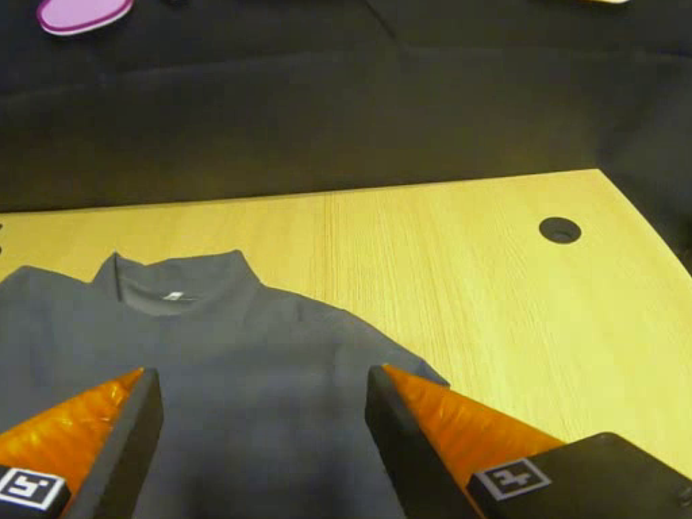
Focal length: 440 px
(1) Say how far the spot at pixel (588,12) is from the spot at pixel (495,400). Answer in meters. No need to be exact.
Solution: 0.44
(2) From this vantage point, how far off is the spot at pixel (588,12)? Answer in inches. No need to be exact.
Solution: 14
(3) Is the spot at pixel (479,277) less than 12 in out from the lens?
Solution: Nope
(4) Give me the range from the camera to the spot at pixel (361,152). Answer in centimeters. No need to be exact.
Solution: 51
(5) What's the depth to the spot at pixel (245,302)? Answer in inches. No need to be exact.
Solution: 18
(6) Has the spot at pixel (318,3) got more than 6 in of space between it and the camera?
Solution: Yep
